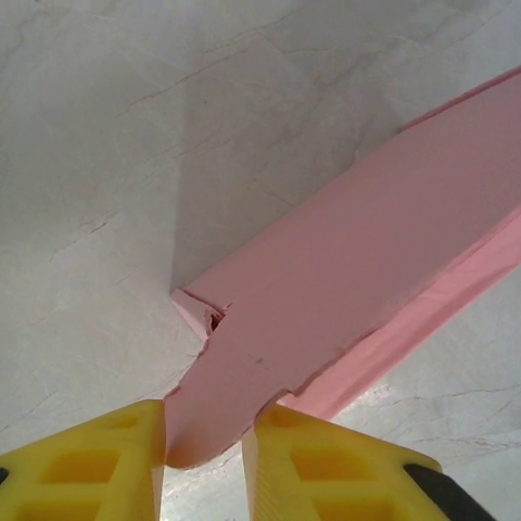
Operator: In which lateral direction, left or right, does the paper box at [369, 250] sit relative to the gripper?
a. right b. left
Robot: a. right
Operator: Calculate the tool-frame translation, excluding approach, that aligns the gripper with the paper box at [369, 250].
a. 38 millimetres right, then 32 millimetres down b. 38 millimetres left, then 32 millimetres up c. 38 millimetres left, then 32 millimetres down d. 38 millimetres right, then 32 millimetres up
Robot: d. 38 millimetres right, then 32 millimetres up
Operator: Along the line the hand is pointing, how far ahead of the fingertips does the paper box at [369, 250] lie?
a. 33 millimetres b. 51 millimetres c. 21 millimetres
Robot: c. 21 millimetres
